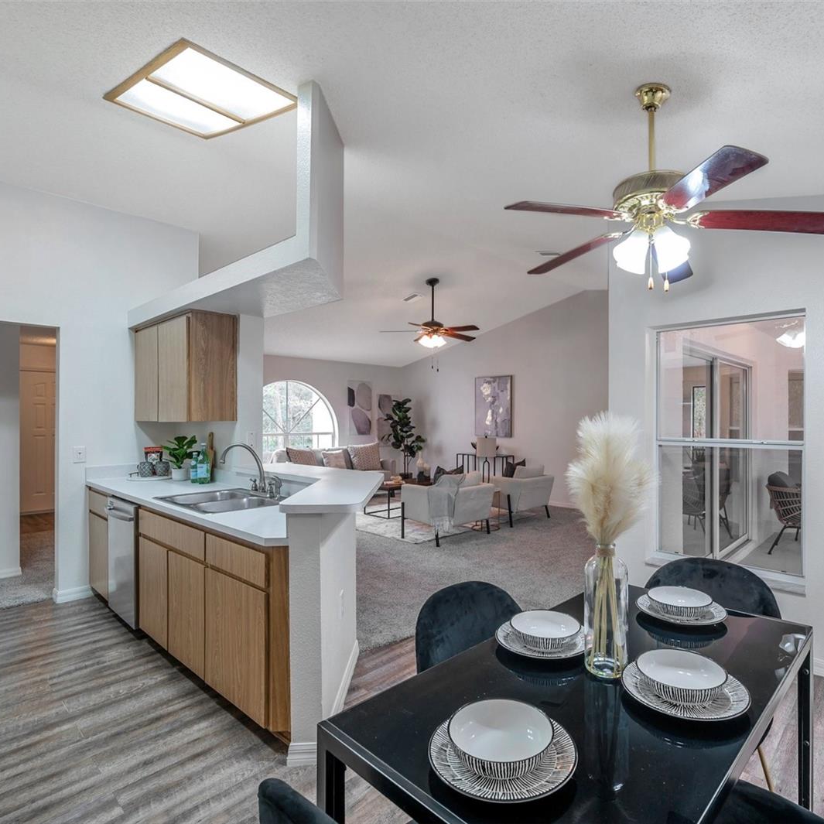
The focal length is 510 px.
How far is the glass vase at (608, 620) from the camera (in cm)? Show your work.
Edge pixels: (605, 545), (605, 680)
Real span ~ 32.4 cm
Apparent span = 680 - 545 = 135 px
Depth = focal length * real span / apparent span = 510 * 32.4 / 135 = 122.4 cm
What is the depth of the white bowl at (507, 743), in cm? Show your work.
Edge pixels: (447, 733), (553, 733)
Real span ~ 19.4 cm
Apparent span = 553 - 447 = 106 px
Depth = focal length * real span / apparent span = 510 * 19.4 / 106 = 93.3 cm
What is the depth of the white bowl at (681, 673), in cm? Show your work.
Edge pixels: (635, 661), (725, 684)
Real span ~ 21.2 cm
Apparent span = sqrt((725 - 635)**2 + (684 - 661)**2) = 93 px
Depth = focal length * real span / apparent span = 510 * 21.2 / 93 = 116.3 cm
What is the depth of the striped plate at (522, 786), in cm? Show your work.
Edge pixels: (429, 760), (578, 760)
Real span ~ 24.5 cm
Apparent span = 578 - 429 = 149 px
Depth = focal length * real span / apparent span = 510 * 24.5 / 149 = 83.9 cm
